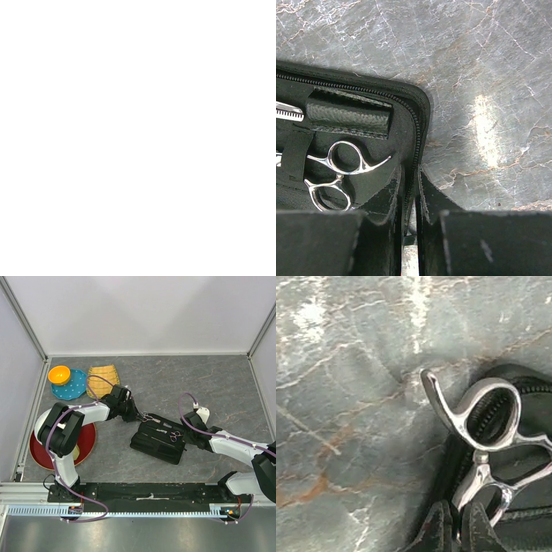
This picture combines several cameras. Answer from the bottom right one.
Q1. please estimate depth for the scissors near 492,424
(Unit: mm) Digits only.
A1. 153

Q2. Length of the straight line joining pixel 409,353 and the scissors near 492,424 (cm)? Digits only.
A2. 3.8

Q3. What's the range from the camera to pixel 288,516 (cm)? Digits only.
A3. 13.3

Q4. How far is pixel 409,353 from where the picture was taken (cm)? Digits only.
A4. 13.7

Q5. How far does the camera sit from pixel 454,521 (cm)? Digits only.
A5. 11.9

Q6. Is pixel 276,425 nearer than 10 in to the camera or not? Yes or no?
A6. Yes.

